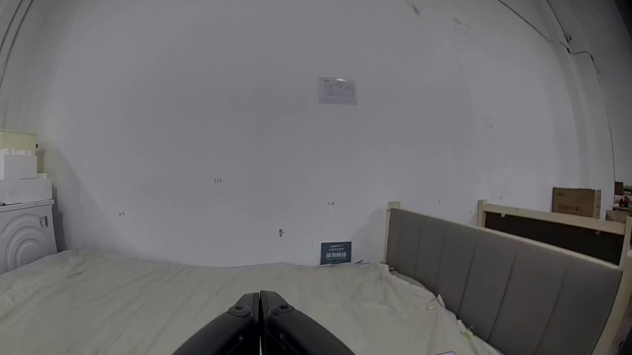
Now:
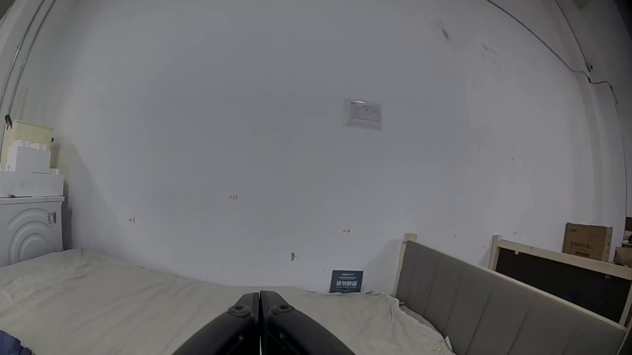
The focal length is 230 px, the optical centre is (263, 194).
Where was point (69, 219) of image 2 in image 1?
[60, 220]
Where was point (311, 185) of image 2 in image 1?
[292, 162]
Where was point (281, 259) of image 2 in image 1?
[270, 237]
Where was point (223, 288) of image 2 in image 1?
[216, 270]
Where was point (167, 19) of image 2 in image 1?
[140, 15]
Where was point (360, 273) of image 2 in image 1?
[348, 243]
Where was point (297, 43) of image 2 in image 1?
[268, 28]
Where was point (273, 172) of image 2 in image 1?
[254, 153]
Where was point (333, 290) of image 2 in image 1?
[323, 262]
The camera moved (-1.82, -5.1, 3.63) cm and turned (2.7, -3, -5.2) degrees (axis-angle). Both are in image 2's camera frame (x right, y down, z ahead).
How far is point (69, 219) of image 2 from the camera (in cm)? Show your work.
Same point in image 1: (60, 220)
Lens distortion: too large to triangulate
Depth ≈ 131.6 cm
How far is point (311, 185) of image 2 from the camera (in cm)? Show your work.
Same point in image 1: (292, 162)
Lens distortion: small
With the camera's turn undone = (292, 162) rotated by (-2.7, 3, 5.2) degrees = (306, 176)
Parallax in y = 176 − 185 = -9 px, too small to triangulate
Depth ≈ 116.2 cm
